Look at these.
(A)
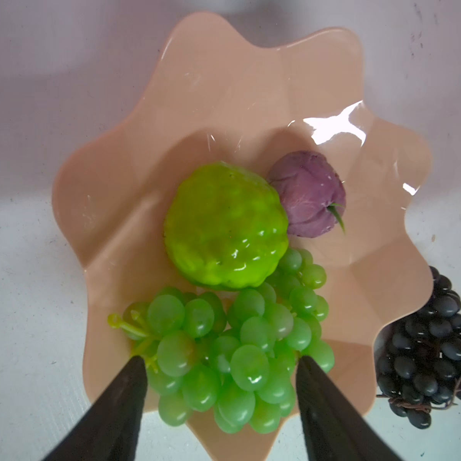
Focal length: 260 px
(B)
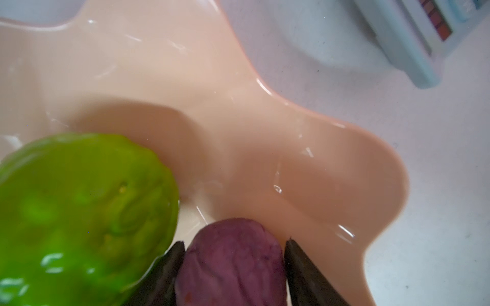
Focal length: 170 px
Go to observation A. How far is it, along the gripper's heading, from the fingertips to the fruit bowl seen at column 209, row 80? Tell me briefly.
10.9 cm forward.
